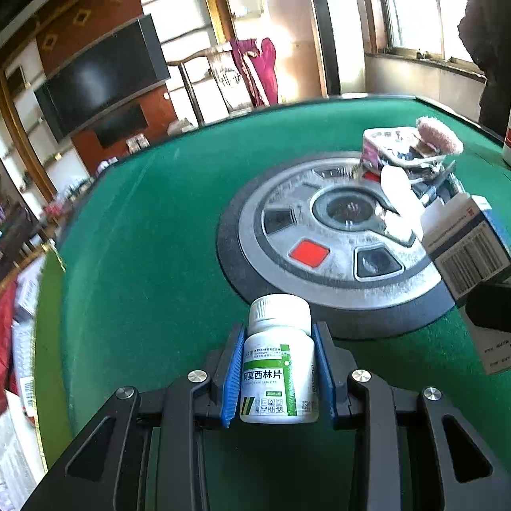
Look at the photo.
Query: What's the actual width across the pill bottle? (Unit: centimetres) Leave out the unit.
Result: 2.9
